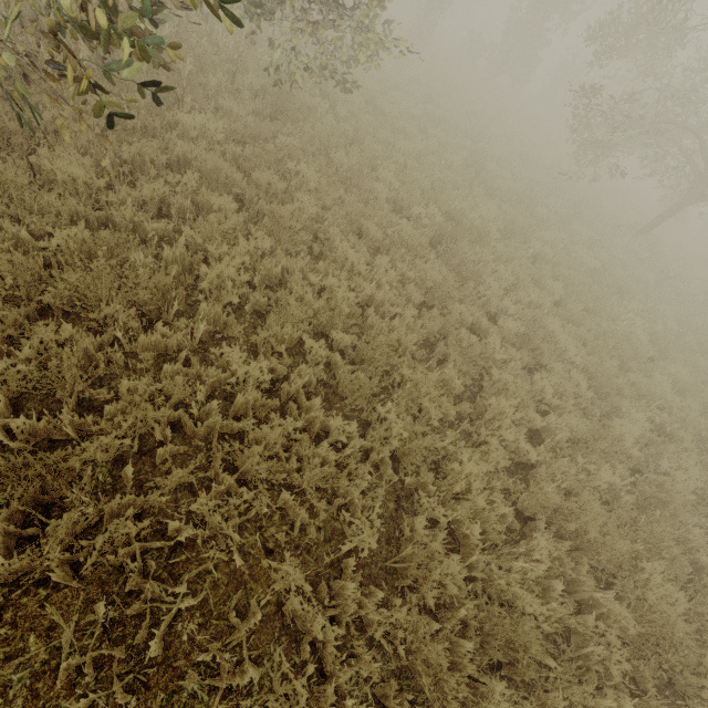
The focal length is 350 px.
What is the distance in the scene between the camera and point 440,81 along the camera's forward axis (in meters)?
17.2

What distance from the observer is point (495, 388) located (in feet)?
17.7

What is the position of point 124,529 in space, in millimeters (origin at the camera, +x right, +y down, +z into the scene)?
(-1706, 1303, 2631)

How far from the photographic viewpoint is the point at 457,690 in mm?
2889

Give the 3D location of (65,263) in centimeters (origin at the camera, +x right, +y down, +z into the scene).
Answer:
(-307, -96, 377)

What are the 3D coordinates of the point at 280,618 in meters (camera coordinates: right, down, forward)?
(-0.60, 2.17, 2.90)

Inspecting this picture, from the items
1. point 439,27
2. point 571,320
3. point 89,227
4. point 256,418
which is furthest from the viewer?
point 439,27

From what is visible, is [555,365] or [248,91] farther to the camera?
[248,91]

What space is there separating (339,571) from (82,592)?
1957 mm

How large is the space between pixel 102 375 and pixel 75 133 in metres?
3.94

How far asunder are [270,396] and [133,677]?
8.00 feet

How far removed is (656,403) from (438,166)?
832 centimetres

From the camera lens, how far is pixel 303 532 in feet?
11.0

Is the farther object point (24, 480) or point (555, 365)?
point (555, 365)

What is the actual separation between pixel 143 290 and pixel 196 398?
4.02 feet

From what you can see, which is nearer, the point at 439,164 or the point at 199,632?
the point at 199,632

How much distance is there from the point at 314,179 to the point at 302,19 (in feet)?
10.1

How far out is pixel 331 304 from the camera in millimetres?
4828

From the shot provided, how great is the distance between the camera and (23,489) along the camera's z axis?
260cm

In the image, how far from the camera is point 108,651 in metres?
2.30

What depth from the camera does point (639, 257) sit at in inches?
514

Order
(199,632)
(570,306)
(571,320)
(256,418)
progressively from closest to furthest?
(199,632), (256,418), (571,320), (570,306)

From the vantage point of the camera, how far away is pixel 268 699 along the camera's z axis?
2.59m
